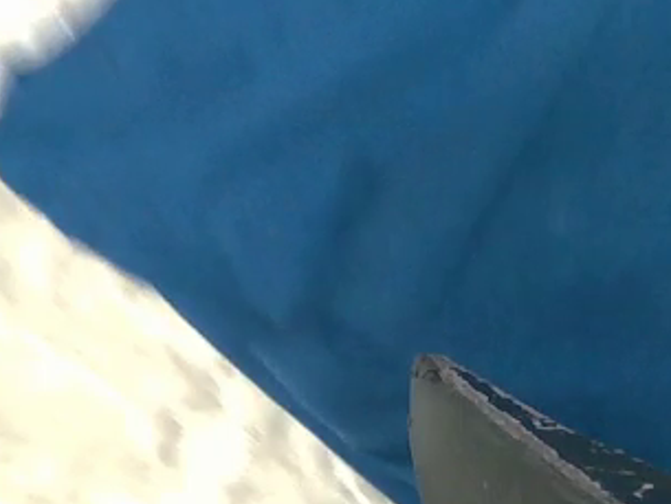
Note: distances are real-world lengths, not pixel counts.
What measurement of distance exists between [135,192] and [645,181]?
0.191 m

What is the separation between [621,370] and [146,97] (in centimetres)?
21.8

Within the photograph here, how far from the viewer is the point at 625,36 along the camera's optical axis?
0.310 metres

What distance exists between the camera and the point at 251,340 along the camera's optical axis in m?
0.315

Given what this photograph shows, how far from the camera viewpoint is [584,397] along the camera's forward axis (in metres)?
0.277

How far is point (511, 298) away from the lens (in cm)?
29.6

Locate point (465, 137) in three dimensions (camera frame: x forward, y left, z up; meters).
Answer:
(0.315, -0.044, 0.040)

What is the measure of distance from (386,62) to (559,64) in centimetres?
6.2

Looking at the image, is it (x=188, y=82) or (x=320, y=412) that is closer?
(x=320, y=412)

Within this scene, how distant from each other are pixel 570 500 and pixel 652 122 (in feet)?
0.766

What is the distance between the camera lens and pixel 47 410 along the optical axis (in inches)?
13.49

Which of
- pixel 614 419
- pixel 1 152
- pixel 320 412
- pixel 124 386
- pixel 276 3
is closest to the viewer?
pixel 614 419

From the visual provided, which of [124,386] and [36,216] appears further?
[36,216]

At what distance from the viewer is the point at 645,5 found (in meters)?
0.311

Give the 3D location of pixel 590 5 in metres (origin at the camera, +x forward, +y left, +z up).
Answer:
(0.317, -0.087, 0.085)

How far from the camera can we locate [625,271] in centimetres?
29.0

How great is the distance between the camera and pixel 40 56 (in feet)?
1.331

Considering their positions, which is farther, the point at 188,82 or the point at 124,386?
the point at 188,82

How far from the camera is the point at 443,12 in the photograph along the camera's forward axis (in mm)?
333

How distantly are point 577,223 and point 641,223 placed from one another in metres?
0.019

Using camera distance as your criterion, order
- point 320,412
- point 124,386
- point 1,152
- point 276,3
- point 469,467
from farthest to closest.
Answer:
point 1,152
point 276,3
point 124,386
point 320,412
point 469,467

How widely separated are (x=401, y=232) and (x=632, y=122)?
0.270 feet

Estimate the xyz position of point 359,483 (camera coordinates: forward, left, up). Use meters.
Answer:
(0.297, -0.008, -0.079)
